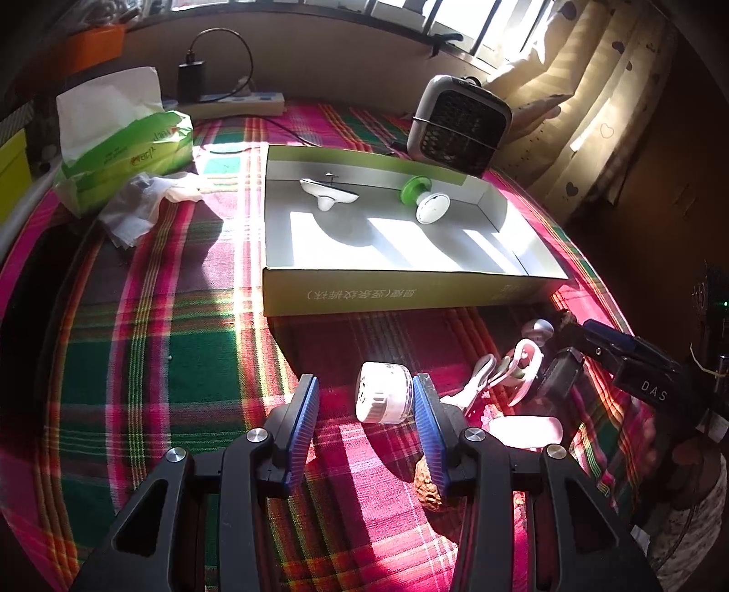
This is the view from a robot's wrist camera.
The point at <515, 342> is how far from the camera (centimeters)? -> 18.6 centimetres
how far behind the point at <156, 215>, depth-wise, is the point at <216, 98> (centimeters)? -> 14.6 centimetres
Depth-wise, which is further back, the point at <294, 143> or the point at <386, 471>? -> The point at <294, 143>
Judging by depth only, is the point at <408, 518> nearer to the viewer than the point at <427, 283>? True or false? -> True
